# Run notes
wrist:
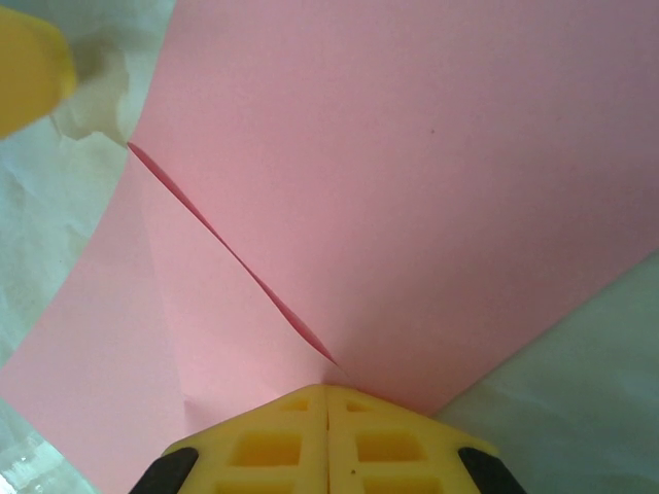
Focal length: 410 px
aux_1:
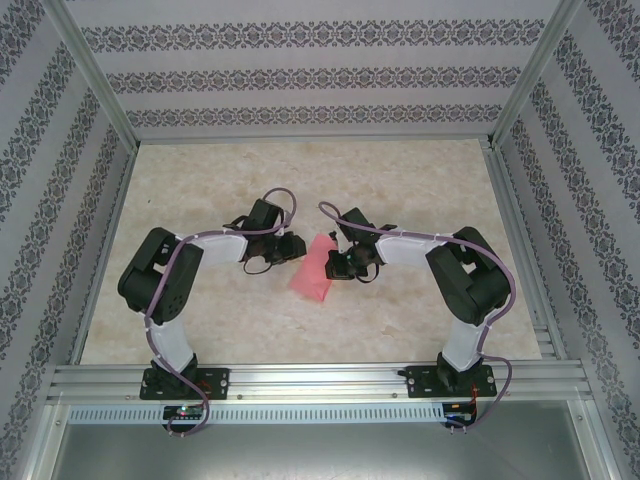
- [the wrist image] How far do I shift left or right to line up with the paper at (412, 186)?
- 1.3 centimeters to the right
